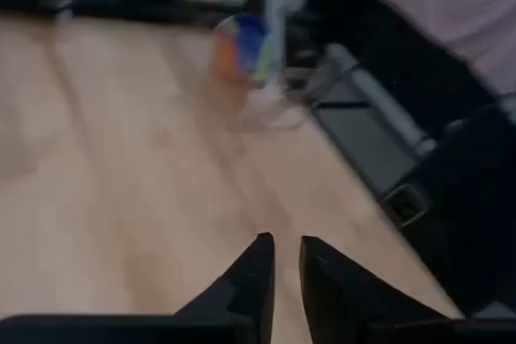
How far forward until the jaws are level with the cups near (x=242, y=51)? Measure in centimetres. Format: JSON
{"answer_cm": 39.8}
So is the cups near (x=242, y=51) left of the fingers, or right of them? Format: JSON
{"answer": "left"}
